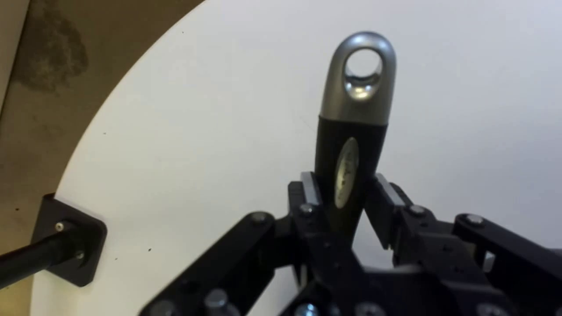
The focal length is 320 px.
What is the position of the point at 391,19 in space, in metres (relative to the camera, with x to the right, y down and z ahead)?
(0.098, -0.123, 0.285)

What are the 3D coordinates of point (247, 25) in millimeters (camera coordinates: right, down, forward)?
(-32, -130, 315)

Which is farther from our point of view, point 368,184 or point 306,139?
point 306,139

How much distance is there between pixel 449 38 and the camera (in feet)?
0.91

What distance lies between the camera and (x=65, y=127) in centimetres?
126.6

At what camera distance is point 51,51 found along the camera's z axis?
49.32 inches

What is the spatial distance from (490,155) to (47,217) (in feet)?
1.49

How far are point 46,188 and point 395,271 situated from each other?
1.55 m

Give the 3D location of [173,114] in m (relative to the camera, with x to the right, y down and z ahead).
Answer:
(-0.110, -0.045, 0.334)

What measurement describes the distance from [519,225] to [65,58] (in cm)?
148.3

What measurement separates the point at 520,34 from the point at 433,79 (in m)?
0.07

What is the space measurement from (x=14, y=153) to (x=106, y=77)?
529 millimetres

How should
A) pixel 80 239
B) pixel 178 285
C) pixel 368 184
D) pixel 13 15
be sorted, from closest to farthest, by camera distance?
pixel 178 285, pixel 368 184, pixel 80 239, pixel 13 15

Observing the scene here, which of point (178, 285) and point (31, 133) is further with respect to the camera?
point (31, 133)

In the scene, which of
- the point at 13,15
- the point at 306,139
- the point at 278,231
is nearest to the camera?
the point at 278,231

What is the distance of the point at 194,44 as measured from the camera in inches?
12.89

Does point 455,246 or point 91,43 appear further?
point 91,43

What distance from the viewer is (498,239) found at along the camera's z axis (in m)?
0.11

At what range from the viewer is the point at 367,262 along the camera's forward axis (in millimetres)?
299

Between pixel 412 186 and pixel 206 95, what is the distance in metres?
0.21

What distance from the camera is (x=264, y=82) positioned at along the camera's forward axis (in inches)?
12.31

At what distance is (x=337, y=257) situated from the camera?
94 millimetres

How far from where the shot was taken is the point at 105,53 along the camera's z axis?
120.7 centimetres
